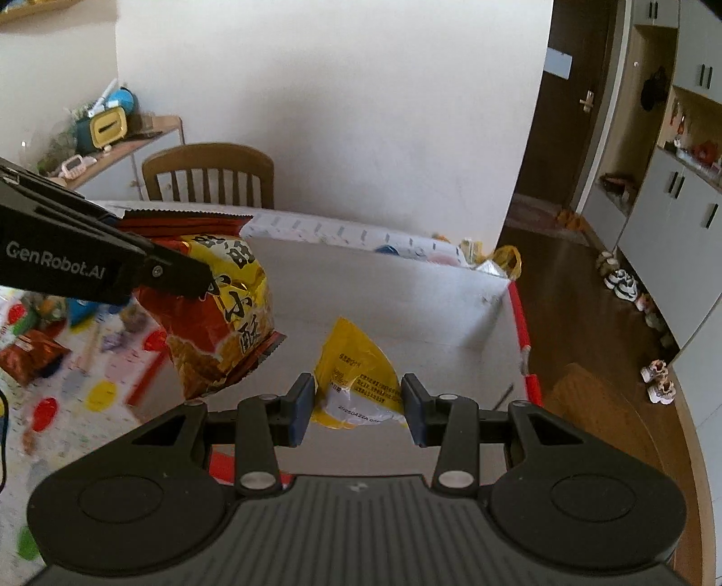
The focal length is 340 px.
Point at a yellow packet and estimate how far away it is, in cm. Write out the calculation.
Pixel: (359, 379)
Edges: (350, 321), (358, 426)
Span in pixels = √((358 − 350)² + (426 − 321)²) = 105 px
True span ≈ 4.4 cm
Distance from the camera = focal length × true span ÷ span in pixels = 340 × 4.4 ÷ 105 = 14.2 cm
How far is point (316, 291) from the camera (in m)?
0.353
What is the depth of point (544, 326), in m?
1.468
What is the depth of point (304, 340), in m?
0.366
